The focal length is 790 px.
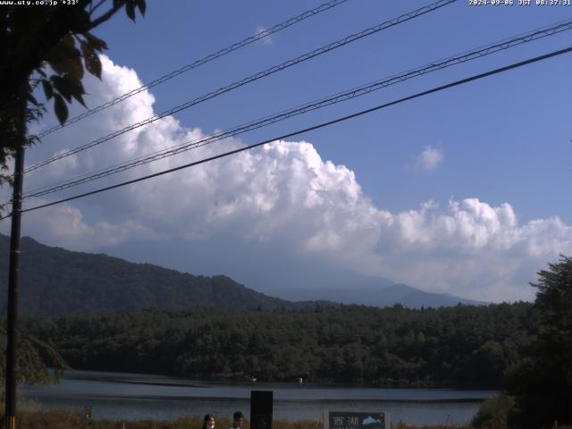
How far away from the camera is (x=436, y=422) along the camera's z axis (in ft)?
113

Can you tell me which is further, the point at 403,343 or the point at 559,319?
the point at 403,343

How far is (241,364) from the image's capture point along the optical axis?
79.6 meters

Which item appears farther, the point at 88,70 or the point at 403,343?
the point at 403,343

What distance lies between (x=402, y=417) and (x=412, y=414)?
3.13 metres

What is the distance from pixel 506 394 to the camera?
32.2 m

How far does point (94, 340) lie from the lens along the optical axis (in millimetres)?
78250

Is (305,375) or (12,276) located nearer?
(12,276)

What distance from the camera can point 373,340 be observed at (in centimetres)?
7669

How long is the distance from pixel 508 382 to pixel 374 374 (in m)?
41.3

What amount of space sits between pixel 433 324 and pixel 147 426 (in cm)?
4504

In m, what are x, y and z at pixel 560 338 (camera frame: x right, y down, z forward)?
(10.80, 4.87, 30.98)

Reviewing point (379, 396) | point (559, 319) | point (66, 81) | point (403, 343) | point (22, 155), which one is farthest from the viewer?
point (403, 343)

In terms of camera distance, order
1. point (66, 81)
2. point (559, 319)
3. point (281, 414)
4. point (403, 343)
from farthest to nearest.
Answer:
point (403, 343)
point (281, 414)
point (559, 319)
point (66, 81)

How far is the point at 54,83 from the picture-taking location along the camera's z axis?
4.11 m

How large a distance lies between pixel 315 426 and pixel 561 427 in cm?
867

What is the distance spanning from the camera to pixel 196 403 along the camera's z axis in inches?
1802

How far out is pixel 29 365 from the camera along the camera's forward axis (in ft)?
77.3

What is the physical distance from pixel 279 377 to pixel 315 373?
13.4 feet

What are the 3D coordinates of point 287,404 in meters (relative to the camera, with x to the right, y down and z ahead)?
(0.08, 11.09, 46.03)

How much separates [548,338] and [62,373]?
61.6ft

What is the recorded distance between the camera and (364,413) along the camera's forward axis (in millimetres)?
13094

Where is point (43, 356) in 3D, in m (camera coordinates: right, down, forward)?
(-12.40, 7.24, 40.28)
